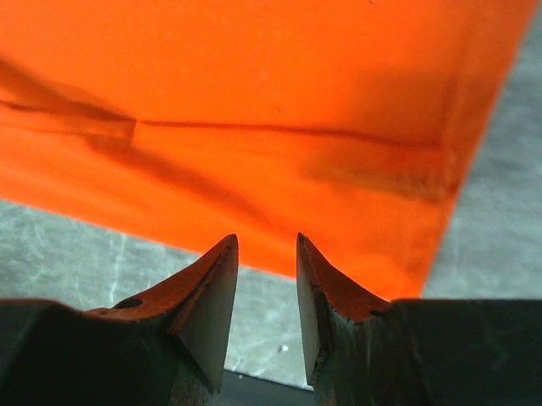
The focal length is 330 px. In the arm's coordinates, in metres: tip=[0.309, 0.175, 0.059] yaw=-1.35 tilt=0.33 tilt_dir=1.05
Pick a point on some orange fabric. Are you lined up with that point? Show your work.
Orange fabric: pixel (183, 124)
Spot straight below the gripper: (289, 185)
Error right in the image ≈ -0.058 m
Error up in the image ≈ 0.030 m
Image right, in the arm's axes = (cos(yaw), sin(yaw)) = (cos(-1.35), sin(-1.35)) = (0.219, -0.976)
Image up, in the arm's axes = (-sin(yaw), cos(yaw)) = (0.976, 0.219)
Move = error right * image right + error up * image up = -0.058 * (0.219, -0.976) + 0.030 * (0.976, 0.219) = (0.017, 0.063) m
Target = tip + move = (0.309, 0.175) + (0.017, 0.063) = (0.326, 0.238) m
Length of the move = sqrt(0.017^2 + 0.063^2) = 0.065 m
Lined up (within 0.02 m)? 0.065 >= 0.02, so no
